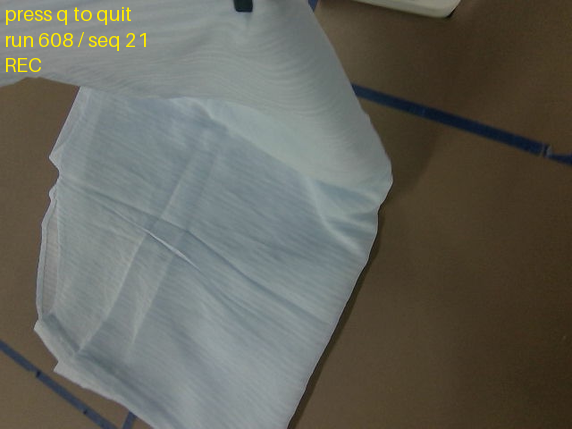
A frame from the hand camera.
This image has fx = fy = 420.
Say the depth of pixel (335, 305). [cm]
36.2 centimeters
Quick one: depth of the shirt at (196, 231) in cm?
41.1 centimeters
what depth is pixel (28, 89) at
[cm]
50.3 centimeters
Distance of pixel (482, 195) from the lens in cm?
34.3 centimeters
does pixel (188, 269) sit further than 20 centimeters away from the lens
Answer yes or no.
yes
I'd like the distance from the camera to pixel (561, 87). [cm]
33.0 centimeters
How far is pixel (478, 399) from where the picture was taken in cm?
32.6 centimeters
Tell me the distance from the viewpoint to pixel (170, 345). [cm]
40.7 centimeters
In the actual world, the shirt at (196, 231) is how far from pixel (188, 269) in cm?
3.9 centimeters
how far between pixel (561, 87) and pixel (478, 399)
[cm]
25.7 centimeters
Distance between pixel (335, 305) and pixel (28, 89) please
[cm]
44.6 centimeters
